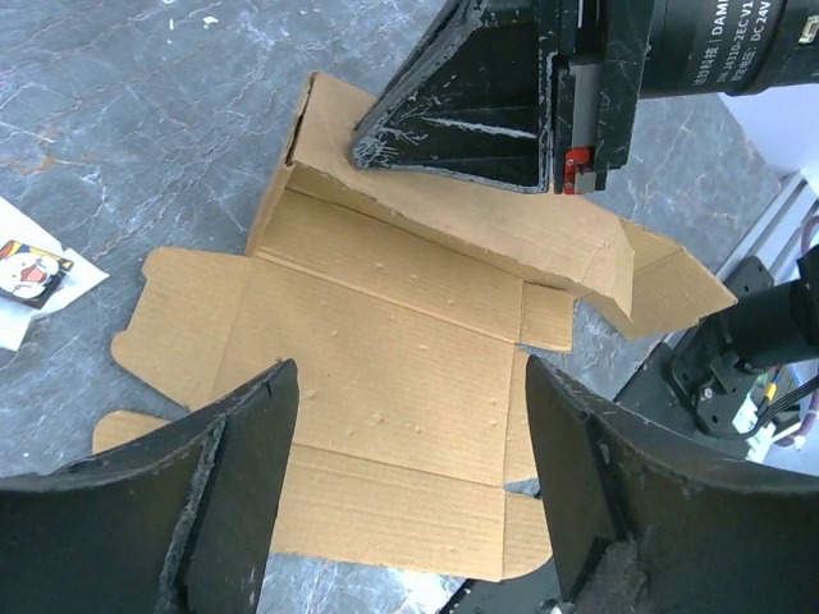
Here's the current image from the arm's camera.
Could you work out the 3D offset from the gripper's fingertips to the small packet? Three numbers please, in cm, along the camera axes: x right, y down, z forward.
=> (-16.4, -3.5, 6.6)
